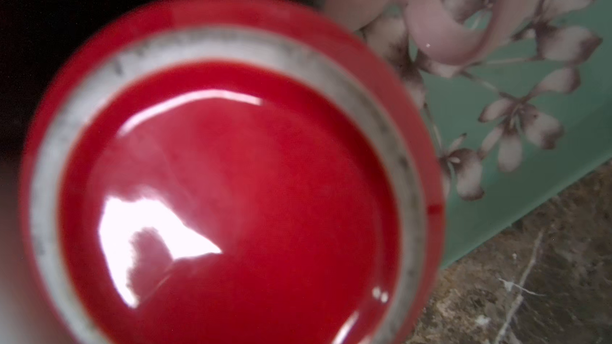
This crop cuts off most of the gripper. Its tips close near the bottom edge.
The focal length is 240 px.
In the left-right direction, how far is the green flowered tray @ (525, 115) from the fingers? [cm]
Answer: 12.2 centimetres right
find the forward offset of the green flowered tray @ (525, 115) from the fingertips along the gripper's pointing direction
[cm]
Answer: 6.2 centimetres
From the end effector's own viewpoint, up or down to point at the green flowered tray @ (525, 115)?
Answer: up
